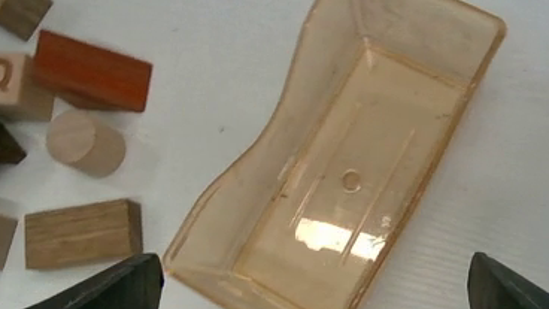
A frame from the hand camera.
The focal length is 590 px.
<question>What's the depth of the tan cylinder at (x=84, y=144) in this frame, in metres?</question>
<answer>Approx. 0.296 m.</answer>
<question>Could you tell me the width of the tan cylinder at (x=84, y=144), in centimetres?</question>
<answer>Approx. 2.7 cm.</answer>
